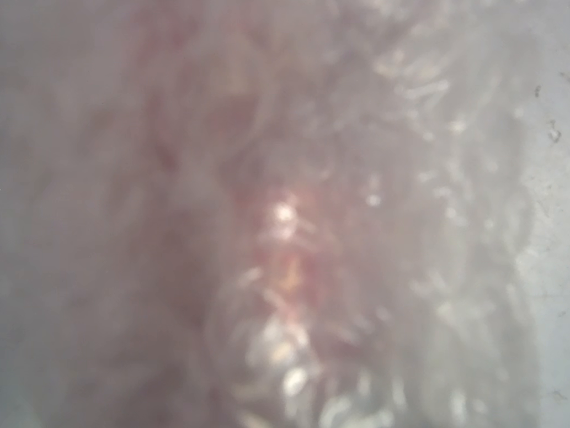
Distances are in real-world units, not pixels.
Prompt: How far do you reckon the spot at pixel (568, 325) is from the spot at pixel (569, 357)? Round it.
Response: 1 cm.

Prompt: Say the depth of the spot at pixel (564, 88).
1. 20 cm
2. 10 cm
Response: 2.

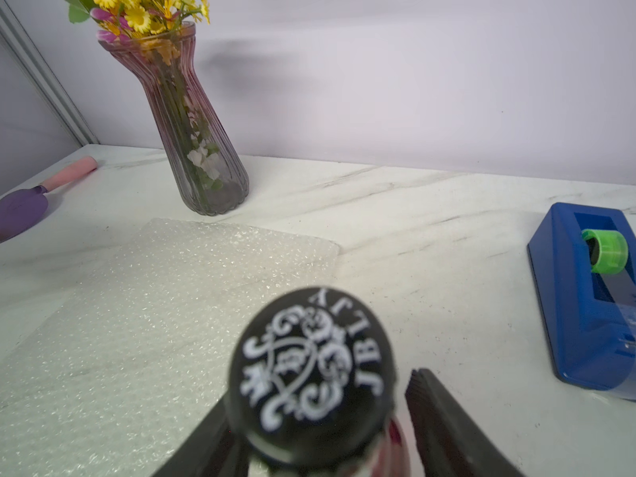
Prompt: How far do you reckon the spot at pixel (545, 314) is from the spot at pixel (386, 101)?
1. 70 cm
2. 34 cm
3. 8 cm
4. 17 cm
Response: 2.

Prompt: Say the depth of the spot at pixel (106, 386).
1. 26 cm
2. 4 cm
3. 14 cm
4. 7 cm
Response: 1.

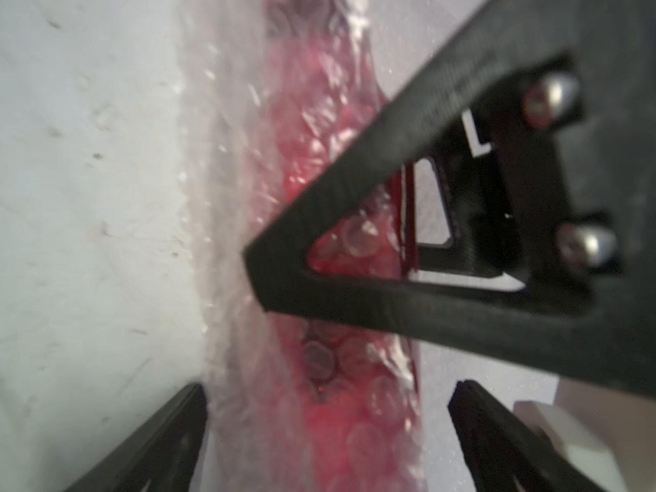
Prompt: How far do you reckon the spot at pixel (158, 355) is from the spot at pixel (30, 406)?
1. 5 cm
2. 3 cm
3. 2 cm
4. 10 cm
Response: 2.

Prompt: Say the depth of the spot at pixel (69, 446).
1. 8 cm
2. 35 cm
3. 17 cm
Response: 1.

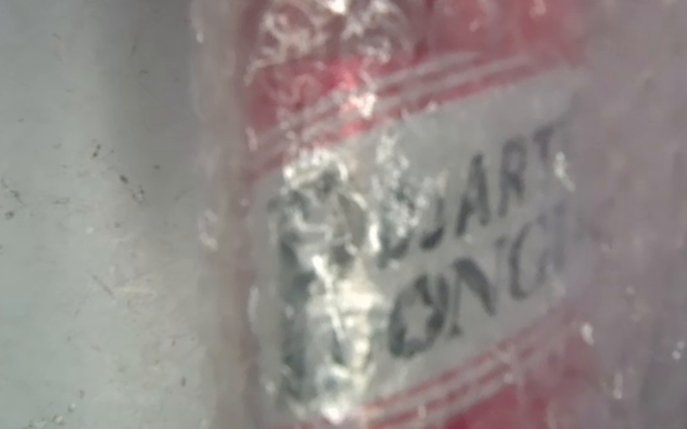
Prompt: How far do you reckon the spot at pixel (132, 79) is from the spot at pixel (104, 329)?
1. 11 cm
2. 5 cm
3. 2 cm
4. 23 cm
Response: 2.

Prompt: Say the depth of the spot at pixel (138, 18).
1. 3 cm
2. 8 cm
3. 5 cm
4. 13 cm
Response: 4.

